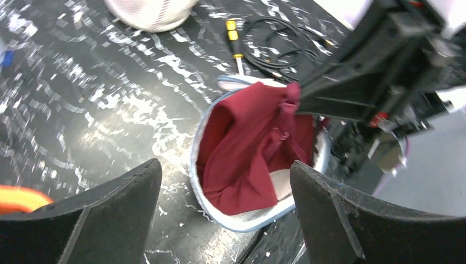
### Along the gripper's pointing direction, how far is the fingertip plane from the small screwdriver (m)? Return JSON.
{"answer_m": 0.365}

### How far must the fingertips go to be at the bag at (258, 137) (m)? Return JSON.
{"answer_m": 0.085}

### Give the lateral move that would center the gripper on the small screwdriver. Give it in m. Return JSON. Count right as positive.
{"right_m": 0.012}

